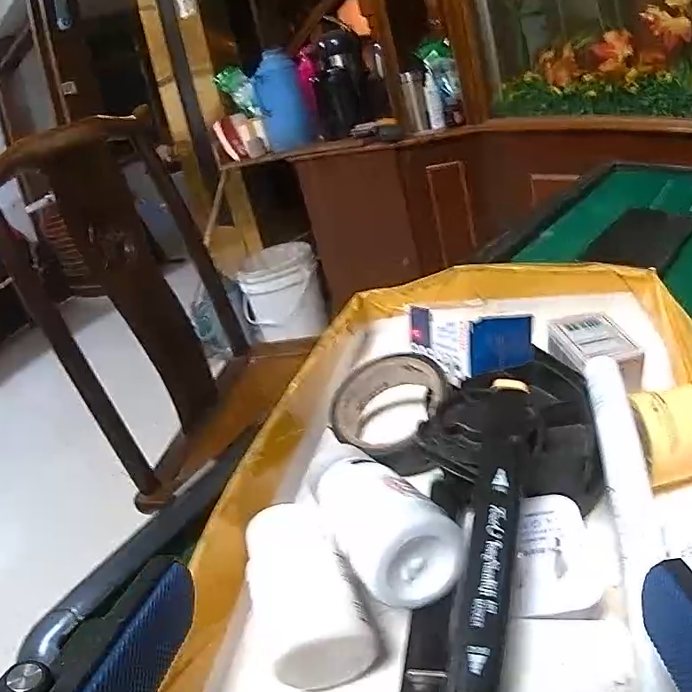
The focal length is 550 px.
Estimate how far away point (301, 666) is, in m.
0.151
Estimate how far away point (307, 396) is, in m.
0.260
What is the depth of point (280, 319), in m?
1.976
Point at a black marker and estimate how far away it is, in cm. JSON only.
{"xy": [507, 412], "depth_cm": 18.8}
